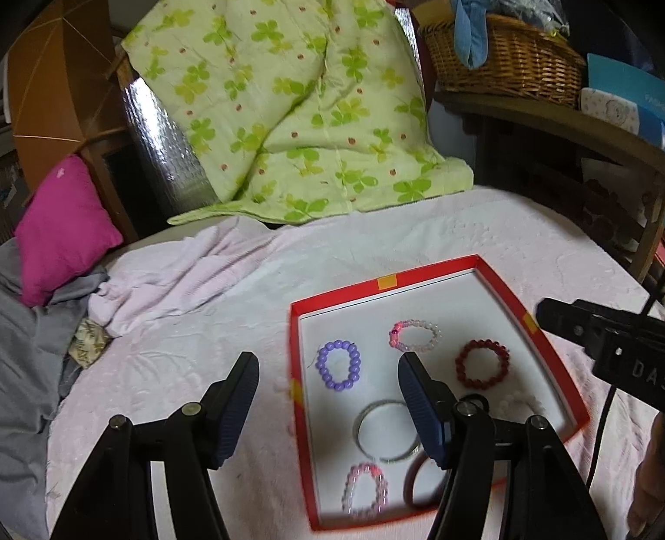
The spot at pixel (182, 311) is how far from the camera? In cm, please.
44.7 centimetres.
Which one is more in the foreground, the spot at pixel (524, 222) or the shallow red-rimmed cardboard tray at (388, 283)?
The shallow red-rimmed cardboard tray at (388, 283).
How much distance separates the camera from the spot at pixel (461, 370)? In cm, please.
23.3 centimetres.
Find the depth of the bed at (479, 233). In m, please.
0.430 metres.
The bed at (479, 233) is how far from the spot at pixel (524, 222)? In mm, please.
130 millimetres.
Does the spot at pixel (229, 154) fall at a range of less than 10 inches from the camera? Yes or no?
No.
